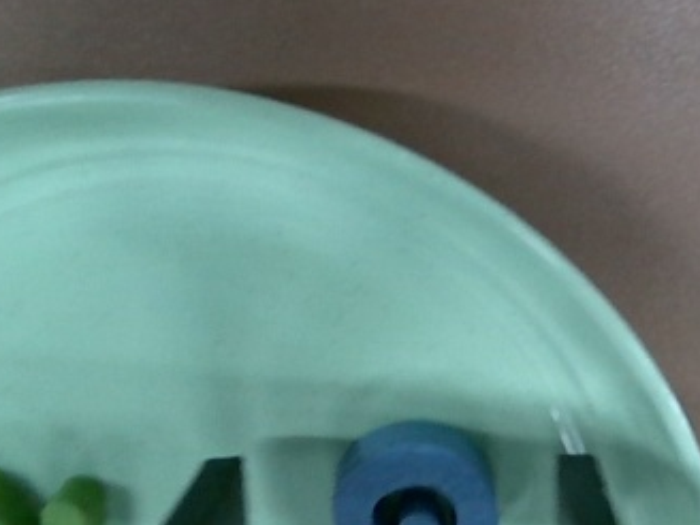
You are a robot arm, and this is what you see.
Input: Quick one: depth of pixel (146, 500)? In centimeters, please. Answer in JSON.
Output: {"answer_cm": 17.6}
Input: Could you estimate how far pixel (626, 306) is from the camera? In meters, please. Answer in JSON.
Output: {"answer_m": 0.152}
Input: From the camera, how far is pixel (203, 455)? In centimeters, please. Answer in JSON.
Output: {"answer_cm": 17.1}
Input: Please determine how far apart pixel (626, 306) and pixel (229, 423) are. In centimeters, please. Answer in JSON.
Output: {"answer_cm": 8.0}
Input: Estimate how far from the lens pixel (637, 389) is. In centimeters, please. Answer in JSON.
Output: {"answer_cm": 13.3}
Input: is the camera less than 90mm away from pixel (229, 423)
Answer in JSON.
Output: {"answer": false}
